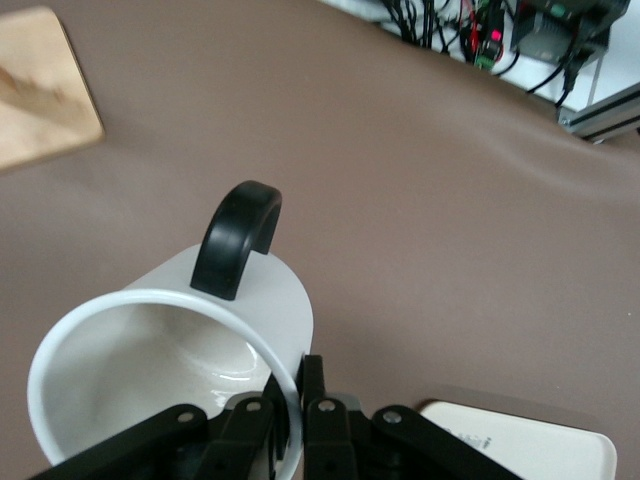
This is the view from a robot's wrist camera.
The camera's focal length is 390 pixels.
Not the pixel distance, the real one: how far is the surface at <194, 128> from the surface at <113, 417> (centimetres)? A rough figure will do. 40 centimetres
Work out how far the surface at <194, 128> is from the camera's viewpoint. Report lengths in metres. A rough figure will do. 0.48 metres
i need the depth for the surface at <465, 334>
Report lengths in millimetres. 526 millimetres
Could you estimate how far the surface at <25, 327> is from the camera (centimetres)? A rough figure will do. 43 centimetres
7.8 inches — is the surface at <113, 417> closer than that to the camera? yes
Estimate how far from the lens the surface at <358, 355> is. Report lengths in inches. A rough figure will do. 20 inches
